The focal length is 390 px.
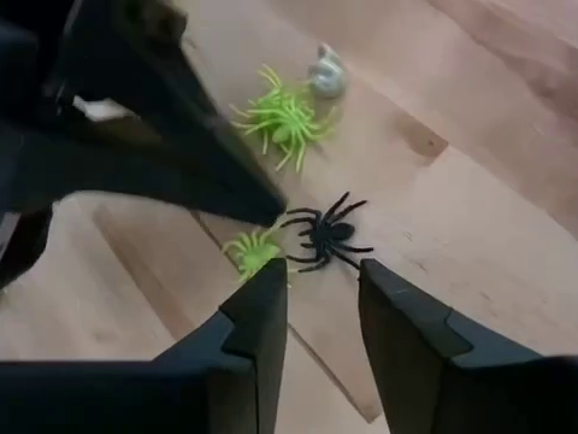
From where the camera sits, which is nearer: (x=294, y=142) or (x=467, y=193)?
(x=467, y=193)

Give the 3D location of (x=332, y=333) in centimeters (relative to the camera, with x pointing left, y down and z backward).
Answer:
(-1.6, 4.1, -13.8)

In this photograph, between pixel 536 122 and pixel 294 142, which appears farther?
pixel 294 142

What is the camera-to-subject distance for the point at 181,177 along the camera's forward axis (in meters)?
0.122

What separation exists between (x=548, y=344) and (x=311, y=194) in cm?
8.8

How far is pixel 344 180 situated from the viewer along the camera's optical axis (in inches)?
5.58

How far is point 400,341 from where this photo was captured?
0.077m

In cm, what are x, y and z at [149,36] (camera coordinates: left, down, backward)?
(4.1, -5.4, -11.6)

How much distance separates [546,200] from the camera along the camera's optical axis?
11.4cm

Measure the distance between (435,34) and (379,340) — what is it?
0.105 meters

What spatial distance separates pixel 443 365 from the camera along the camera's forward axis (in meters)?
0.061

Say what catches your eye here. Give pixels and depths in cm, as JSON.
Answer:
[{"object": "black spider", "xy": [325, 232], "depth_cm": 14.2}, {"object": "yellow-green spider", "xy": [257, 251], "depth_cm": 15.3}]

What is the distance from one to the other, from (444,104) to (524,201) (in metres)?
0.040

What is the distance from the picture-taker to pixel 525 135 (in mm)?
118

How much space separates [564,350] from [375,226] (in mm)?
65

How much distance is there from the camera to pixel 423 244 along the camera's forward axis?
0.418 feet

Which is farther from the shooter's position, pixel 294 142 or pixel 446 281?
pixel 294 142

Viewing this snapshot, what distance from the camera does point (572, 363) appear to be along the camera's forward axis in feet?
0.127
